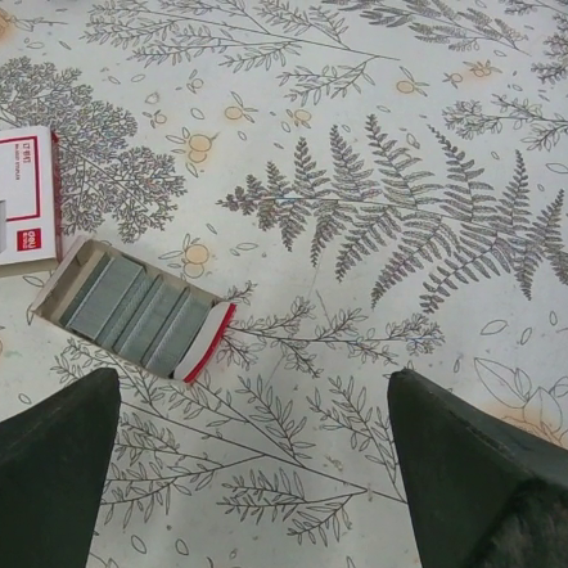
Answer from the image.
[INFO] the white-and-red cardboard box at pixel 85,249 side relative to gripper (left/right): Left
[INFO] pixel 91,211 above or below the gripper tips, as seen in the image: Above
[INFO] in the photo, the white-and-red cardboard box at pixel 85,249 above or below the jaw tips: Above
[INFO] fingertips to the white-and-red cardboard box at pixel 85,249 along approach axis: 86 mm
